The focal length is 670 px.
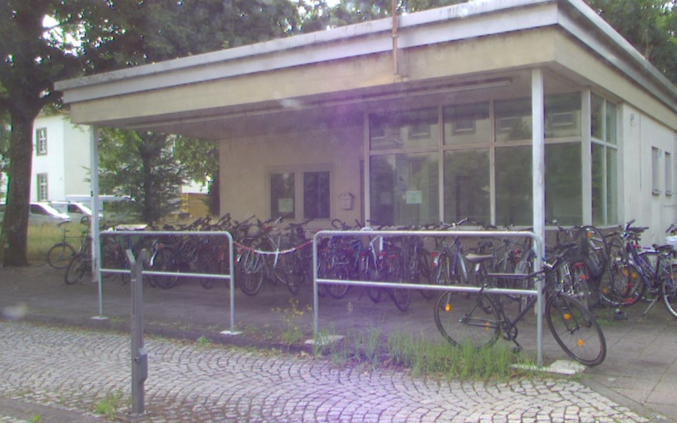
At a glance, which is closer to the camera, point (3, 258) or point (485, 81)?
point (485, 81)

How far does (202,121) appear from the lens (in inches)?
479

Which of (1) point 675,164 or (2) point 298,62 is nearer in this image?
(2) point 298,62

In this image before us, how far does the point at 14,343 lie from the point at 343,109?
20.1 ft

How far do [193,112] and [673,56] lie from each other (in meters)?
16.5

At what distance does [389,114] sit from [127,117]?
480 cm

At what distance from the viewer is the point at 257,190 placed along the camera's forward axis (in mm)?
15965

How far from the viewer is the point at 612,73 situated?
10.3m

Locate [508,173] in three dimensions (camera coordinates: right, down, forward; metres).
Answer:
(3.78, -0.81, 14.87)

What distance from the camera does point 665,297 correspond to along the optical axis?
7864 millimetres

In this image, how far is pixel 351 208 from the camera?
14.3 m

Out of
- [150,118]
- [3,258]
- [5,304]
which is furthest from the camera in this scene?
[3,258]

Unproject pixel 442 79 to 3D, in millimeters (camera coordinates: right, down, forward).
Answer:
(1384, -1692, 8985)

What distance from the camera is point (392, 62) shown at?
30.2 feet

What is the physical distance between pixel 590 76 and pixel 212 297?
21.4ft

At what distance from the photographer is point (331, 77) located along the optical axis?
32.2 feet

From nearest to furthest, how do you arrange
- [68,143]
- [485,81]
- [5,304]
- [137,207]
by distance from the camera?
[485,81] → [5,304] → [137,207] → [68,143]

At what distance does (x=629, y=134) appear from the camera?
38.0ft

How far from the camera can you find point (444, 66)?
879 centimetres

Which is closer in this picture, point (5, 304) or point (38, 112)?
point (5, 304)

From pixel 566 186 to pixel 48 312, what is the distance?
10.2m

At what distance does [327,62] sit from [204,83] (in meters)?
2.49

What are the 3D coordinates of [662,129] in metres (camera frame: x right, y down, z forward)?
(7.05, -1.73, 14.47)
